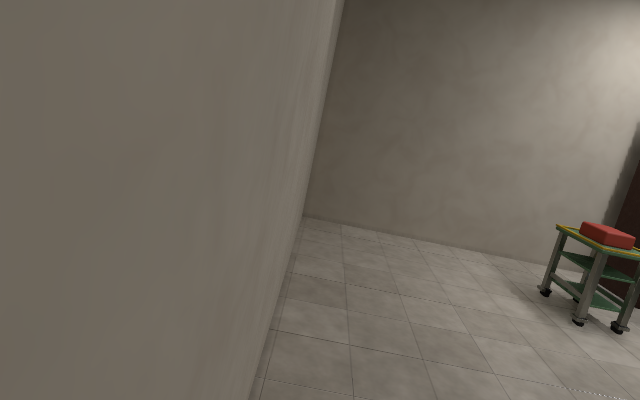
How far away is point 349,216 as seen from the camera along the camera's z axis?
199.62 inches

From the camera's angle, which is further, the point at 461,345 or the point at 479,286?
the point at 479,286

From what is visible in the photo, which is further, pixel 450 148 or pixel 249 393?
pixel 450 148

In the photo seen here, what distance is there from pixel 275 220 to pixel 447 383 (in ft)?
5.174

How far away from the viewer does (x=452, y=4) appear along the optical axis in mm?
4516

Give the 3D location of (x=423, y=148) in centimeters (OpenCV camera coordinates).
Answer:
(123.8, -61.6, 486.3)

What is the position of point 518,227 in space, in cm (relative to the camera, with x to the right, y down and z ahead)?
(245.8, 34.1, 503.4)

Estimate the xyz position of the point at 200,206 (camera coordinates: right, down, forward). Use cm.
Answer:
(-12.5, 0.7, 42.7)

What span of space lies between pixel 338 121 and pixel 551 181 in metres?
2.668

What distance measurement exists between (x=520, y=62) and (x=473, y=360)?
3545 millimetres

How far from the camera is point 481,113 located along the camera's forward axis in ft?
15.605

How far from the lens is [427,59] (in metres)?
4.647

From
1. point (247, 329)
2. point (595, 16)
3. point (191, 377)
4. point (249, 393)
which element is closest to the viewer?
point (191, 377)

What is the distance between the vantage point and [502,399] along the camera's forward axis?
7.345 feet

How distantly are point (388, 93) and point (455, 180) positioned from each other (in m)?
1.328

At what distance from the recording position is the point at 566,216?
4.986 meters

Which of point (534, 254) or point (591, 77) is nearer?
point (591, 77)

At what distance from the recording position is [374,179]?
16.278ft

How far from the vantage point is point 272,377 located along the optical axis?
6.669 feet

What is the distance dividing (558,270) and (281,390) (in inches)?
173.17

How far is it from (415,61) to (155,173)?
4792 mm

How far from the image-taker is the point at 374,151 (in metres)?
4.889

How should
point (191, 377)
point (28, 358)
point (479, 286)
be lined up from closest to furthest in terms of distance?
point (28, 358), point (191, 377), point (479, 286)
